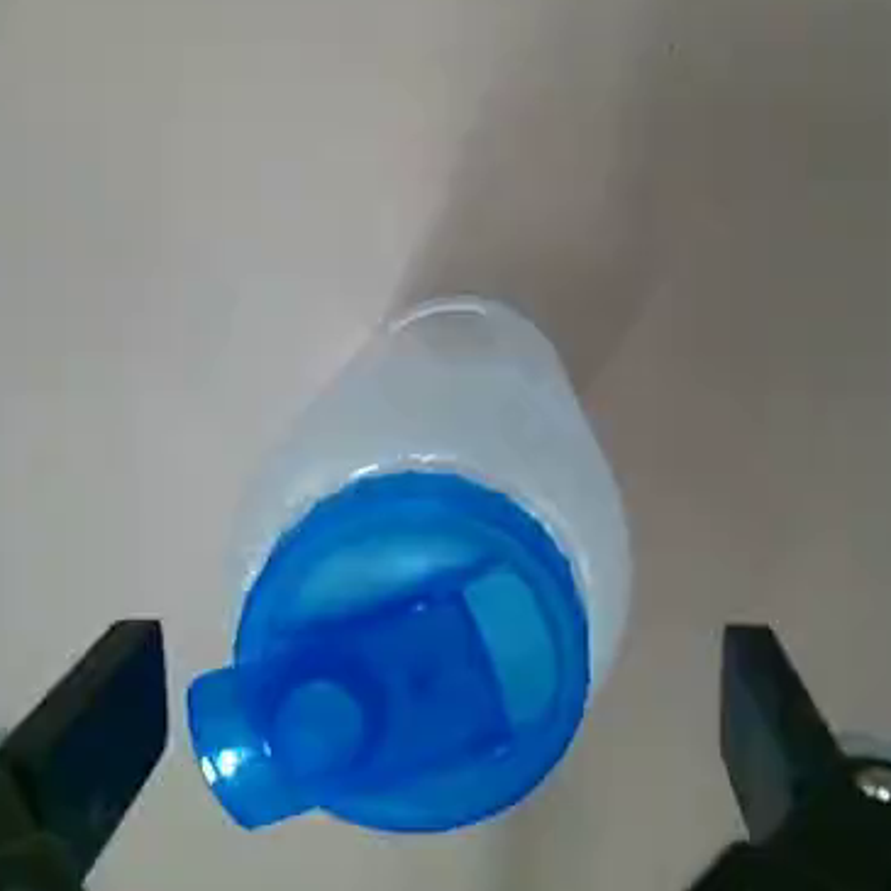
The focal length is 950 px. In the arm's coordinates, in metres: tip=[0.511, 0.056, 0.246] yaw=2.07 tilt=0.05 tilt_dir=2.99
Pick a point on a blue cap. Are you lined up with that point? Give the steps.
Blue cap: at (404, 655)
Where the gripper would land: (449, 637)
Gap right in the picture ≈ -0.006 m
Gap up in the picture ≈ 0.001 m
Picture right, in the arm's axes = (cos(yaw), sin(yaw)) = (cos(2.07), sin(2.07)) = (-0.479, 0.878)
Picture up, in the arm's axes = (-sin(yaw), cos(yaw)) = (-0.878, -0.479)
Move = gap right × picture right + gap up × picture up = -0.006 × (-0.479, 0.878) + 0.001 × (-0.878, -0.479) = (0.002, -0.006) m
New position = tip + move = (0.511, 0.056) + (0.002, -0.006) = (0.513, 0.050) m
Distance to move = √(0.002² + (-0.006)²) = 0.006 m
Lined up (within 0.02 m)? 0.006 < 0.02, so yes
